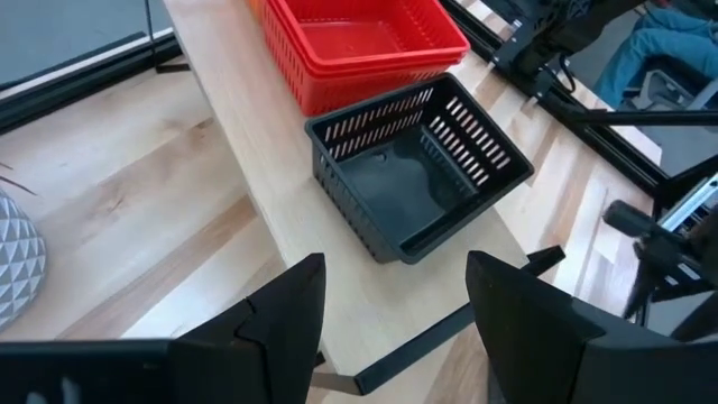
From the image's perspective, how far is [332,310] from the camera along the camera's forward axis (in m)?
0.24

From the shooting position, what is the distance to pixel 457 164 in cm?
33.1

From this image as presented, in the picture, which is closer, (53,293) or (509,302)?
(509,302)

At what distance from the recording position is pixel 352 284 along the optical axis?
0.25 meters

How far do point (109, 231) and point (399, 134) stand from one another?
0.953ft

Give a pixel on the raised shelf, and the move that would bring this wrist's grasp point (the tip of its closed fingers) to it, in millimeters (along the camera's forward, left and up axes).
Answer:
(269,202), offset (147, 76, 21)

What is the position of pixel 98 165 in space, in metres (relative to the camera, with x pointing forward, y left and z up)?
(0.368, 0.271, 0.041)

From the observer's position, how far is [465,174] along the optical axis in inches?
12.96

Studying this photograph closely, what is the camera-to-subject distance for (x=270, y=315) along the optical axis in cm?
6.7

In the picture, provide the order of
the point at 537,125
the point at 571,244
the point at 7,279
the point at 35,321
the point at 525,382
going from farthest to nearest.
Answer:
the point at 537,125 > the point at 571,244 > the point at 35,321 > the point at 7,279 > the point at 525,382

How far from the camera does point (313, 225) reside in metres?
0.26

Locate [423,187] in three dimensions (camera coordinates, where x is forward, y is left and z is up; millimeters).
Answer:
(313, -52, 15)

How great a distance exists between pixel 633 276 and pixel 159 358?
0.74m

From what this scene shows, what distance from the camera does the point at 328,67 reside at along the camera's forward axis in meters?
0.24

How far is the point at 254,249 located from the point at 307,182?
148 millimetres

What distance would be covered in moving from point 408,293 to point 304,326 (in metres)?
0.19

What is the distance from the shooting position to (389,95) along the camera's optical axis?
270 mm

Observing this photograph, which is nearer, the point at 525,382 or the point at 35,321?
the point at 525,382
